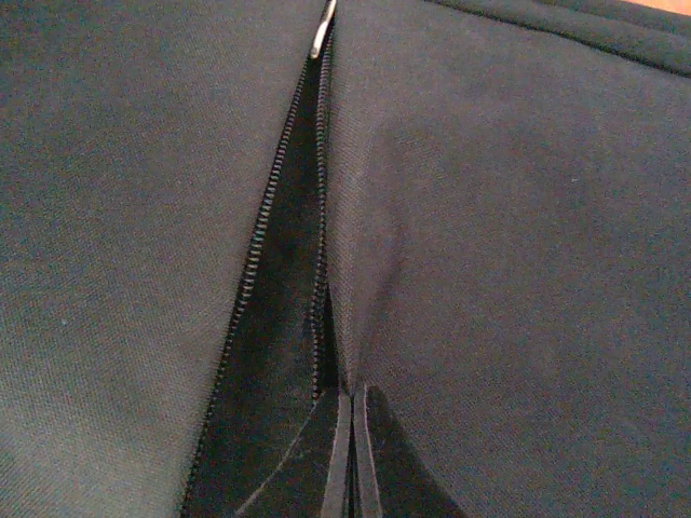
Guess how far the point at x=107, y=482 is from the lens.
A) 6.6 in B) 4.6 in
B
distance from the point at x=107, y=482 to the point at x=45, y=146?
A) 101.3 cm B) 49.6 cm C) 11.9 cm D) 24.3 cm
C
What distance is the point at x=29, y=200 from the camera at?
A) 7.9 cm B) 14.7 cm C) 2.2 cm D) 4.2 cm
B
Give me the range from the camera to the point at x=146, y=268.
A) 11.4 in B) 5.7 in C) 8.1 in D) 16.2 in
B
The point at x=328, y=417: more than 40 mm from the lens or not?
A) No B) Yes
B
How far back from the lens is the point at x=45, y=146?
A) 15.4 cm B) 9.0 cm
A
